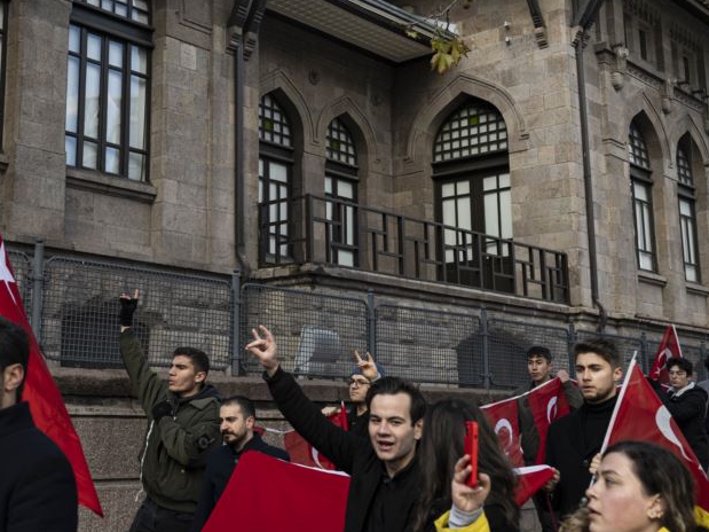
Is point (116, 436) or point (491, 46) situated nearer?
point (116, 436)

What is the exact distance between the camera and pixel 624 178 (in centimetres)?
2079

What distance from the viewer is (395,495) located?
3396 mm

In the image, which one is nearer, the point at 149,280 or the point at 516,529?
the point at 516,529

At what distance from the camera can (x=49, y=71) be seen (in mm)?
12582

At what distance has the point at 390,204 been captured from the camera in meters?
21.9

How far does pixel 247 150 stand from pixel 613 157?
925cm

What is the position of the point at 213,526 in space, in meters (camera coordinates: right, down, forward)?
(-0.66, 1.22, 4.35)

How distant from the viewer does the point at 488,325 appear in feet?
43.5

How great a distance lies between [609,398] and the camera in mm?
5522

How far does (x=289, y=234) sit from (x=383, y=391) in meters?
13.9

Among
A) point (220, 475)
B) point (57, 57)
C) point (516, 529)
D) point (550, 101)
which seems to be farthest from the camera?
point (550, 101)

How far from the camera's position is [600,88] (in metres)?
20.6

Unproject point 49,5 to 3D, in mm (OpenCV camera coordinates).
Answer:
(-4109, -3511, 12674)

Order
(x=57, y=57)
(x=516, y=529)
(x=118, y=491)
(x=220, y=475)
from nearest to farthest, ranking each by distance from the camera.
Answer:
(x=516, y=529), (x=220, y=475), (x=118, y=491), (x=57, y=57)

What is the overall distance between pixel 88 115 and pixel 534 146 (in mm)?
10137

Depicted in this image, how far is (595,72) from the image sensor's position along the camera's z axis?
20.5m

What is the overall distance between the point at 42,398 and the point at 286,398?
1.15 metres

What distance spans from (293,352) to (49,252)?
3.62 meters

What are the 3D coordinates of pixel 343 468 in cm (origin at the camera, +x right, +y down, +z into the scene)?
(-6, 98, 454)

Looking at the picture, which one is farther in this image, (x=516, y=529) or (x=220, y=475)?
(x=220, y=475)

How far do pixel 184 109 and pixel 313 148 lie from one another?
19.6 ft

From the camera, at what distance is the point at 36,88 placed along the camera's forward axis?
12.4m
